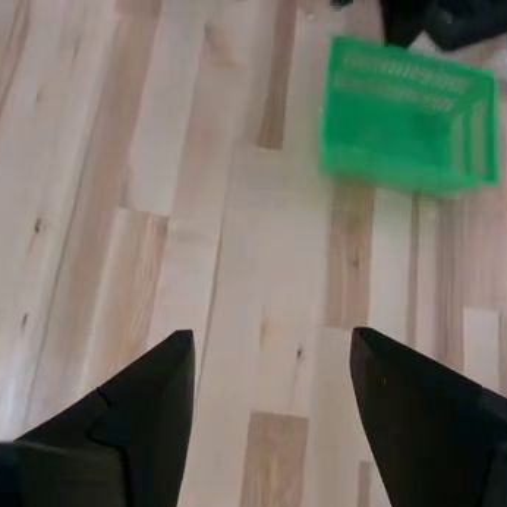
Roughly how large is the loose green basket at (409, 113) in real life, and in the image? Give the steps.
Actual span ≈ 16.7 cm
Opposite edges: (323, 102), (497, 137)
Apparent span = √((497 − 323)² + (137 − 102)²) = 177 px
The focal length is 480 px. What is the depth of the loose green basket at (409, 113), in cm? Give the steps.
Distance = focal length × actual span / apparent span = 480 × 16.7 / 177 = 45.3 cm
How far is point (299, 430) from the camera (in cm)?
37.5
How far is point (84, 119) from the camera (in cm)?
42.0
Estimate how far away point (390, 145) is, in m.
0.458
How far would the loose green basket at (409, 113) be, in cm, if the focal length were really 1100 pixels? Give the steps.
Distance = focal length × actual span / apparent span = 1100 × 16.7 / 177 = 103.8 cm
